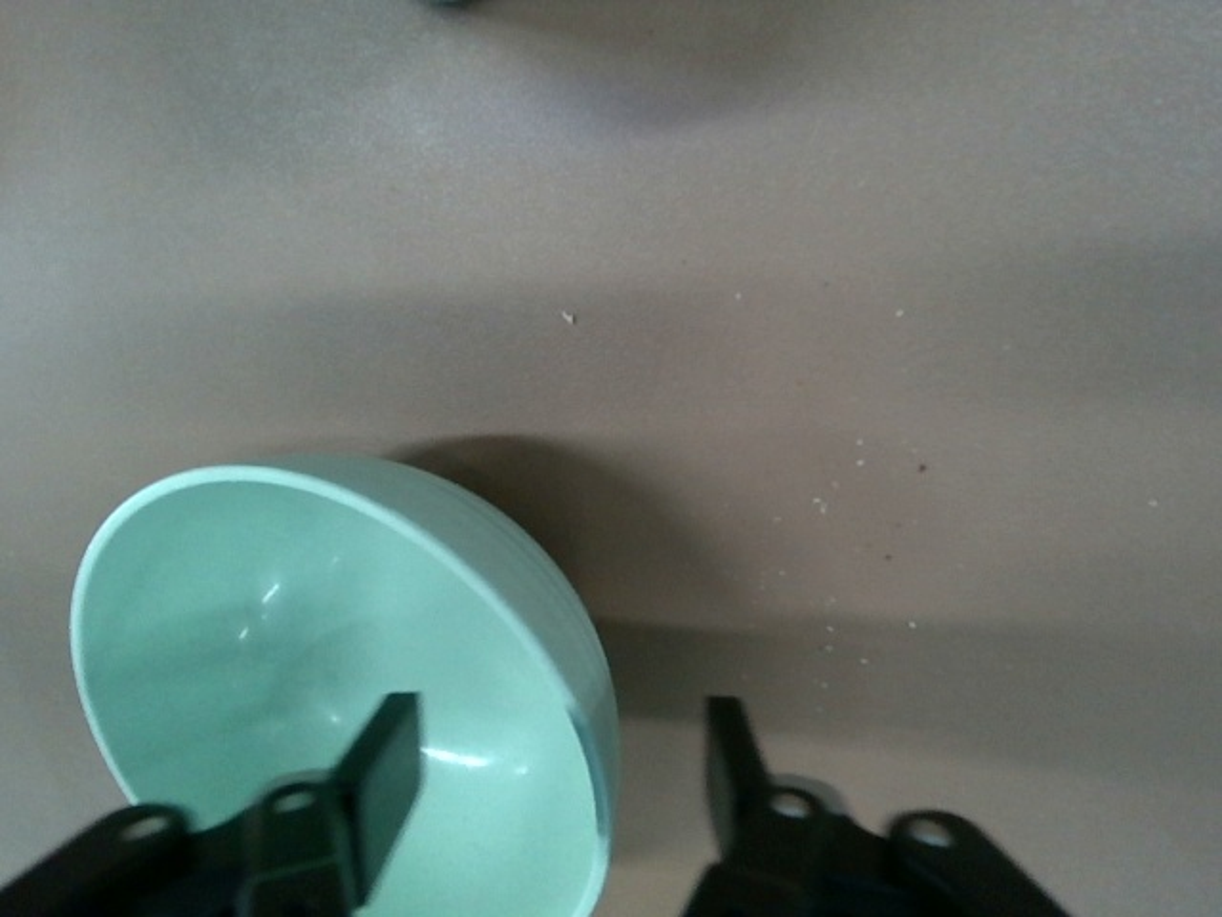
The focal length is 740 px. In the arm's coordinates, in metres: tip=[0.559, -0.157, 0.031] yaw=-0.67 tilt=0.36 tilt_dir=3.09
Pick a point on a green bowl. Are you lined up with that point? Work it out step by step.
Green bowl: at (249, 633)
Where the gripper would land: (611, 647)
Error right in the image ≈ -0.102 m
Error up in the image ≈ -0.003 m
Image right, in the arm's axes = (cos(yaw), sin(yaw)) = (cos(-0.67), sin(-0.67)) = (0.784, -0.621)
Image up, in the arm's axes = (-sin(yaw), cos(yaw)) = (0.621, 0.784)
Move = error right * image right + error up * image up = -0.102 * (0.784, -0.621) + (-0.003) * (0.621, 0.784) = (-0.082, 0.061) m
New position = tip + move = (0.559, -0.157) + (-0.082, 0.061) = (0.477, -0.096) m
Distance to move = sqrt((-0.082)^2 + 0.061^2) = 0.102 m
Lined up (within 0.02 m)? 0.102 >= 0.02, so no
